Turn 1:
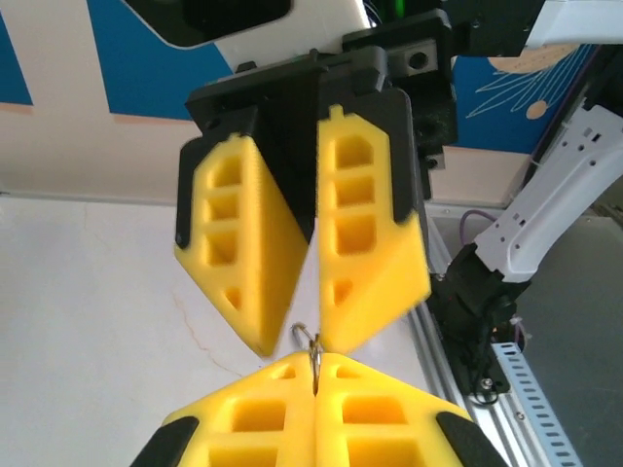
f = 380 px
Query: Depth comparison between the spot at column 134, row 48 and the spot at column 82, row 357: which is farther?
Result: spot at column 134, row 48
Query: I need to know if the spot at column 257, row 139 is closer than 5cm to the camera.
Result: no
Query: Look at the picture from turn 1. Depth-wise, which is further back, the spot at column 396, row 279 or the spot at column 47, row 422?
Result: spot at column 47, row 422
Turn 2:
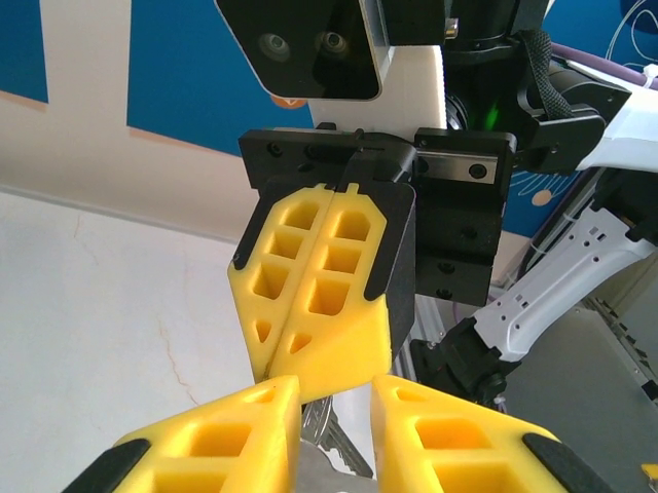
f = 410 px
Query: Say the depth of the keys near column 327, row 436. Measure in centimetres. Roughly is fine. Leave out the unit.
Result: 13
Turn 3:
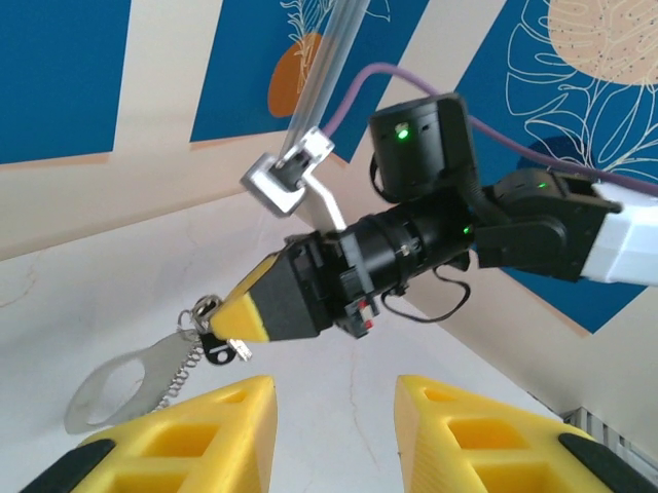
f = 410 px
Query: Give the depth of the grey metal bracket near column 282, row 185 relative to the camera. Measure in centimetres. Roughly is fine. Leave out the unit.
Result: 27
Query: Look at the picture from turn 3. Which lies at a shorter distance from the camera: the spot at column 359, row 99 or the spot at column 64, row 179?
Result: spot at column 64, row 179
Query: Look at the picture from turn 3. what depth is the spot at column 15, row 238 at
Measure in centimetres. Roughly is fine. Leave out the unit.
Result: 48
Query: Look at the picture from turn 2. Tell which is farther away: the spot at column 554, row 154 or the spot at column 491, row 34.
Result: spot at column 554, row 154
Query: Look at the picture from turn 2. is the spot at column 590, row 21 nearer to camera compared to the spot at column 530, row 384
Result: yes
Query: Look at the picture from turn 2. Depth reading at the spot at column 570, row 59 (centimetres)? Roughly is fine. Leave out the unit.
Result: 27
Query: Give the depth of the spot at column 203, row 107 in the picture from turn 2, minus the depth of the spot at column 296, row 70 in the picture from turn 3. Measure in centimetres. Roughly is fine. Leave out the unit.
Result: -11
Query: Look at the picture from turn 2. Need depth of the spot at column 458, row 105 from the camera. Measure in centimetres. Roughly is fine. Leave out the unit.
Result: 20
